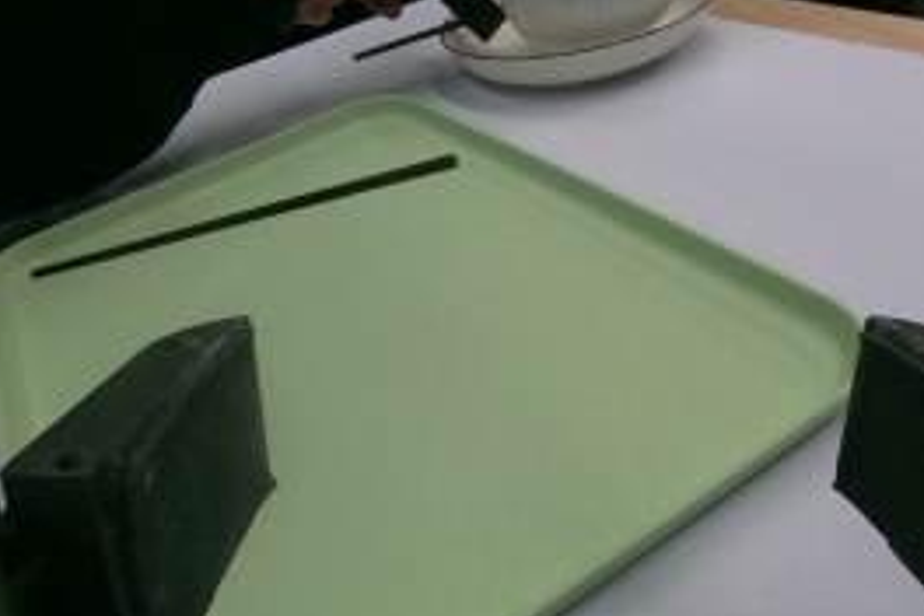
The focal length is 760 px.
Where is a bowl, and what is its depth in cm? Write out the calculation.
Location: (572, 8)
Opposite edges: (505, 8), (663, 8)
Apparent size = 663 − 505 = 158 px
Physical size ≈ 9.3 cm
Distance from the camera = focal length × physical size ÷ apparent size = 760 × 9.3 ÷ 158 = 44.7 cm
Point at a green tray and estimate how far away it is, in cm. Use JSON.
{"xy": [544, 369], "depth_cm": 27.4}
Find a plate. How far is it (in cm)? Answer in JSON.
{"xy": [516, 64], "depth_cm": 44.4}
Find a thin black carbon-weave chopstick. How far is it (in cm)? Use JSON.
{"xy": [446, 162], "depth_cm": 41.1}
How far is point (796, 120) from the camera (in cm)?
38.8
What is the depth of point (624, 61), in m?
0.44
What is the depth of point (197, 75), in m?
0.46
